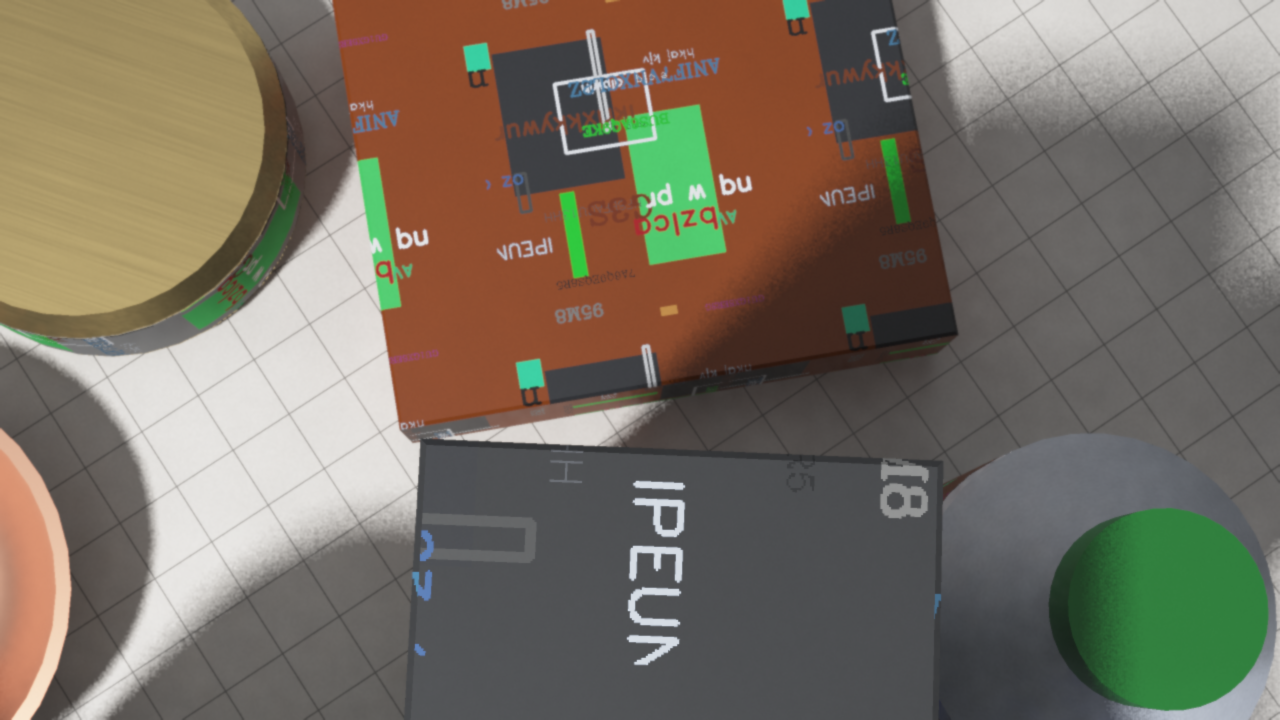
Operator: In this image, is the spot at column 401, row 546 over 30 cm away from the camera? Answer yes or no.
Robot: yes
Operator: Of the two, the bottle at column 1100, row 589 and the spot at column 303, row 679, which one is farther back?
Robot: spot at column 303, row 679
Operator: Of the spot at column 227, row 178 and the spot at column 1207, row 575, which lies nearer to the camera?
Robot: spot at column 1207, row 575
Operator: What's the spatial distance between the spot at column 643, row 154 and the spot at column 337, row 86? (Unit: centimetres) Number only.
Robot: 7.9
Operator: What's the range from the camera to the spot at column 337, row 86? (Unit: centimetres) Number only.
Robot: 44.7
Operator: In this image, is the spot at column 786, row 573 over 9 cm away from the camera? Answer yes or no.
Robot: yes
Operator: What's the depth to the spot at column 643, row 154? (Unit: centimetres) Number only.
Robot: 41.7
